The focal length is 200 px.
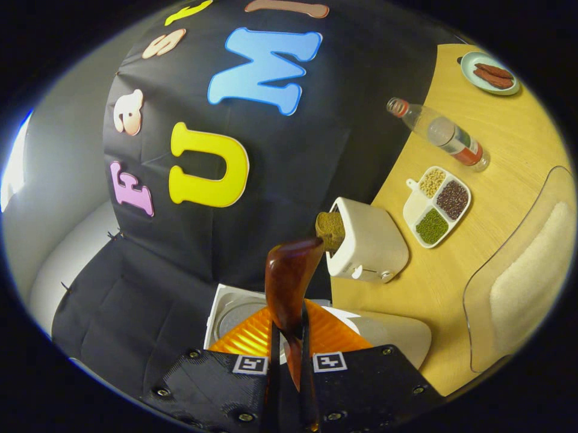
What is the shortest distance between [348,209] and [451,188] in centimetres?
24.8

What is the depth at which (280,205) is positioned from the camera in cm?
65.6

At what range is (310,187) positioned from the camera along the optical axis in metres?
0.604

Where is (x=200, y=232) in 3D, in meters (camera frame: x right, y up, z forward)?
(-0.378, -0.076, 0.761)

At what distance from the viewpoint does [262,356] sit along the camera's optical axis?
6.7 centimetres

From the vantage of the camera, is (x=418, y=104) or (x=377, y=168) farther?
(x=377, y=168)

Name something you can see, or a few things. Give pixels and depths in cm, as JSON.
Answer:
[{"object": "bottle", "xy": [439, 132], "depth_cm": 18.7}]

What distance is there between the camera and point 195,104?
18.62 inches

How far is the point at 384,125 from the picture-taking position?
449mm

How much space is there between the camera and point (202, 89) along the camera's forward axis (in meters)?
0.439

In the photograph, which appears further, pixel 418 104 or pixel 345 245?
pixel 345 245

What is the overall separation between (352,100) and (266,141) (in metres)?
0.288

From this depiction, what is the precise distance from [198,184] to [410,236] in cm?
69.4

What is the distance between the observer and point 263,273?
2.741 feet

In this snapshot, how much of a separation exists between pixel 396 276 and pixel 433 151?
361 mm

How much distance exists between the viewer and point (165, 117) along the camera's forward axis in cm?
49.9

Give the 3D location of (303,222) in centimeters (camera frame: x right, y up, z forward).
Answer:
(5.0, -2.5, 68.4)

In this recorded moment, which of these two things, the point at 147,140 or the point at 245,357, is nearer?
the point at 245,357
